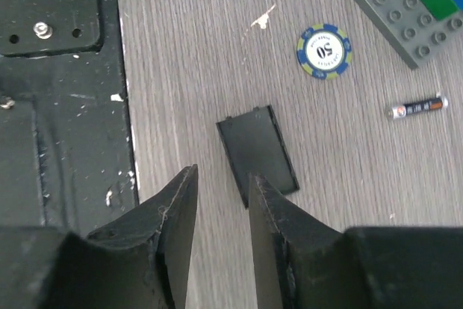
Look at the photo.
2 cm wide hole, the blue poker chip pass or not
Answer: no
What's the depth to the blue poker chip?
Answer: 22.7 cm
